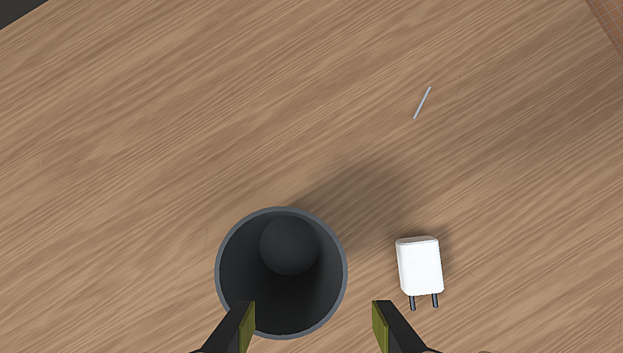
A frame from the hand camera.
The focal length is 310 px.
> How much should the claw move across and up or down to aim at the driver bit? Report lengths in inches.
Move the gripper 3.7 inches right and 4.8 inches up.
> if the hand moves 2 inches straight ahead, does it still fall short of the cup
yep
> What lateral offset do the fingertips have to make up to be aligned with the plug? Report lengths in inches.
Probably 3.4 inches right.
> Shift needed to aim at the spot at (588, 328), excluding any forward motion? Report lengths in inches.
Slide 9.5 inches right and 2.9 inches down.
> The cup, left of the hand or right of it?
Confirmed: left.
